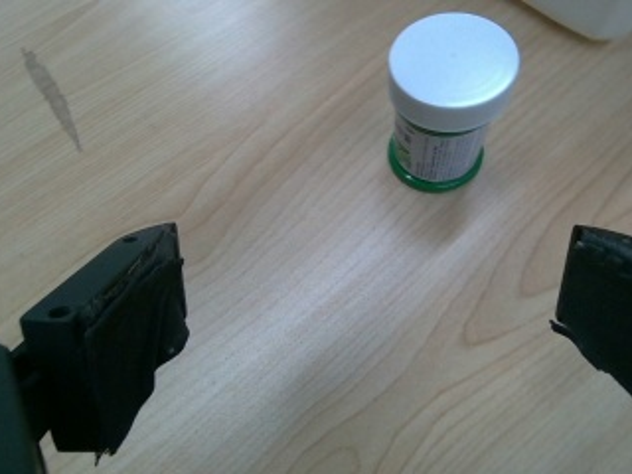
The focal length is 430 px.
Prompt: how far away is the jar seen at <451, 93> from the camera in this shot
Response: I'd say 12.7 centimetres.

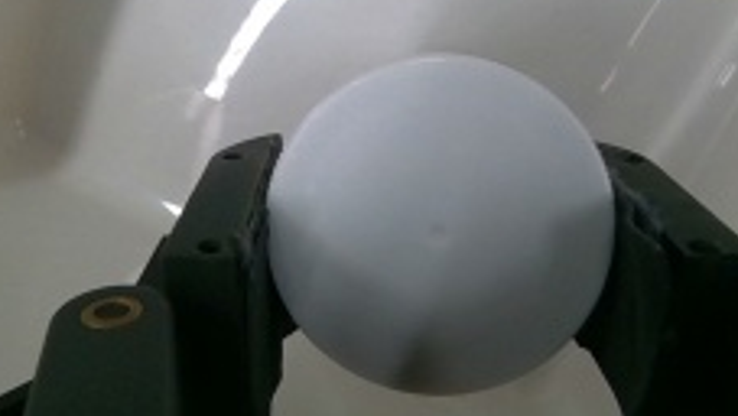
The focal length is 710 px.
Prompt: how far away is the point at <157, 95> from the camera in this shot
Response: I'd say 16.8 centimetres.

